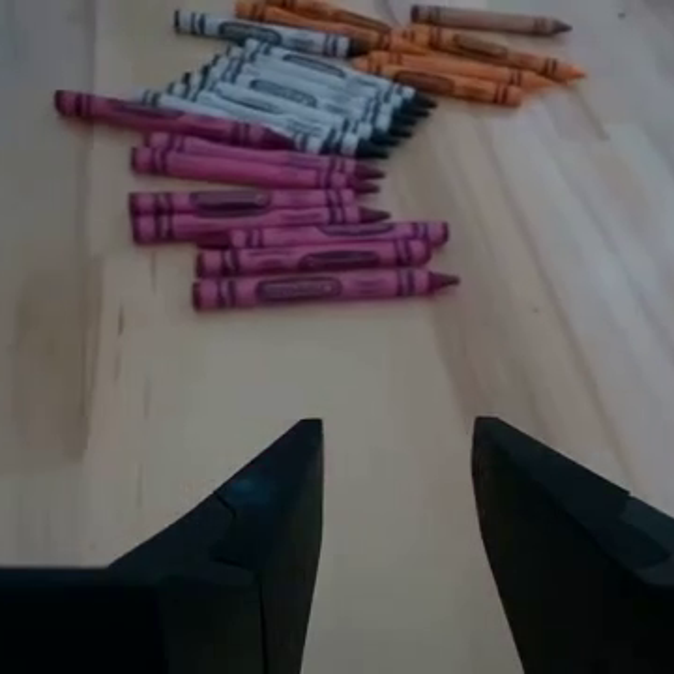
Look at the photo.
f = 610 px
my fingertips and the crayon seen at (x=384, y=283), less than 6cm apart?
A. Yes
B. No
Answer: B
